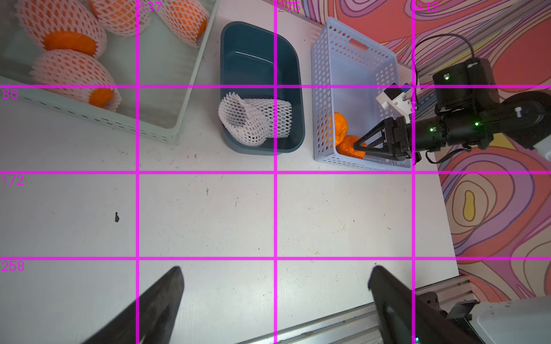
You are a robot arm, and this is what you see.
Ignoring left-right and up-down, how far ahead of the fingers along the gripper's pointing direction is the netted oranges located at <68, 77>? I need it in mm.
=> About 190 mm, forward only.
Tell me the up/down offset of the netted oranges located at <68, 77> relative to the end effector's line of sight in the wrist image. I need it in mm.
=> You need 76 mm up.
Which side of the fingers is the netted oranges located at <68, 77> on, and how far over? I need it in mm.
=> 249 mm left.
